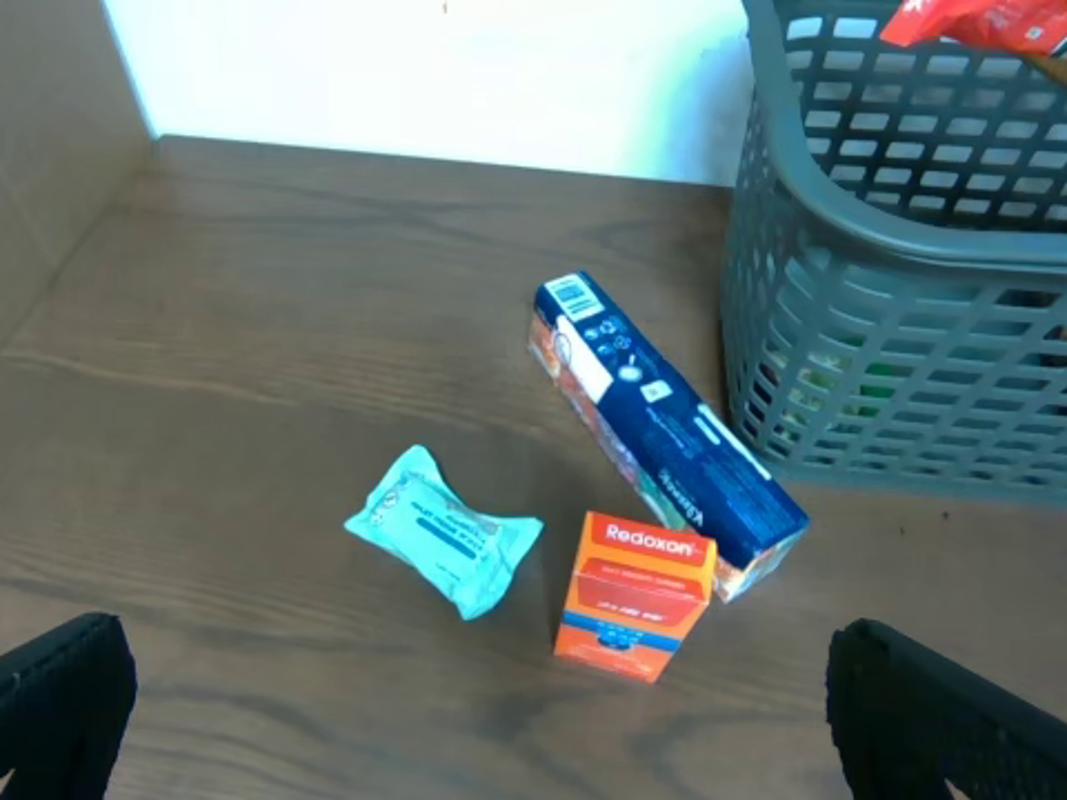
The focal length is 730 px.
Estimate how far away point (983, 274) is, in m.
0.315
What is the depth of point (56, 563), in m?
0.528
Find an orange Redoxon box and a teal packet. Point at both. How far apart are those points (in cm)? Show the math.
Orange Redoxon box: pixel (636, 590), depth ≈ 36.5 cm
Teal packet: pixel (443, 527), depth ≈ 49.4 cm
Difference in the image plane ≈ 10.4 cm
Depth difference = 49.4 − 36.5 = 12.9 cm
Straight-line distance = √(difference in the image plane² + depth difference²) = √(10.4² + 12.9²) = 16.6 cm
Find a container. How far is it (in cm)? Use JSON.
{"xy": [963, 381], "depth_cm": 42.4}
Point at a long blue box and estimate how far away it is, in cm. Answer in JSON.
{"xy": [670, 434], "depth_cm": 49.8}
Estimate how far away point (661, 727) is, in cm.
45.3
